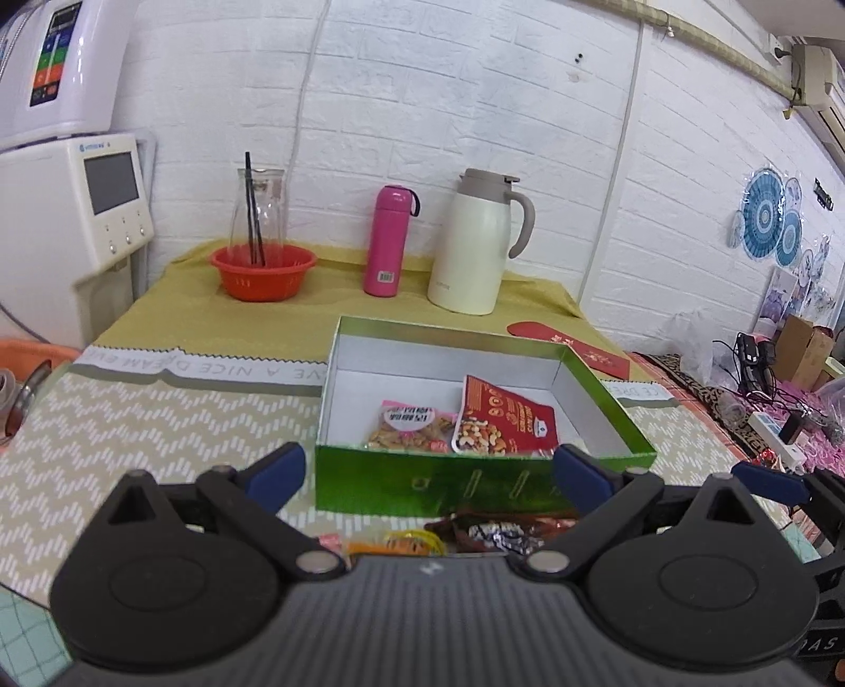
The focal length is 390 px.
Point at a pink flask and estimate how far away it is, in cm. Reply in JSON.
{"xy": [386, 241], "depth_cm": 67.2}
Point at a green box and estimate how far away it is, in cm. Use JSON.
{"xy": [422, 485], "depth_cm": 26.5}
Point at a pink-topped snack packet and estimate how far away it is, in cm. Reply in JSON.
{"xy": [409, 425], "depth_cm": 32.5}
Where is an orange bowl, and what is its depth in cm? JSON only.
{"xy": [262, 272], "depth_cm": 53.4}
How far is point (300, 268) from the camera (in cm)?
57.6
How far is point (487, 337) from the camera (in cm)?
45.4
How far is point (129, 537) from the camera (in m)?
0.051
